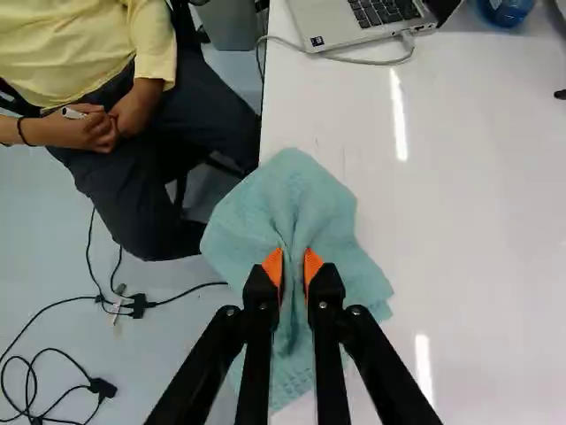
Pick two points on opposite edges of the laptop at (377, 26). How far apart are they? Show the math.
Physical size ≈ 23.5 cm
Edge pixels: (297, 26), (439, 26)
Apparent size = 439 - 297 = 142 px
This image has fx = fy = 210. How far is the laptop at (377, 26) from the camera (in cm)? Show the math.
Distance = focal length * physical size / apparent size = 210 * 23.5 / 142 = 34.8 cm
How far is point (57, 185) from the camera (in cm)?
119.3
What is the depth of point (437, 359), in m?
0.218
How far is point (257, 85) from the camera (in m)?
1.284
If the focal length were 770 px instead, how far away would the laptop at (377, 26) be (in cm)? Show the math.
Distance = focal length * physical size / apparent size = 770 * 23.5 / 142 = 127.4 cm
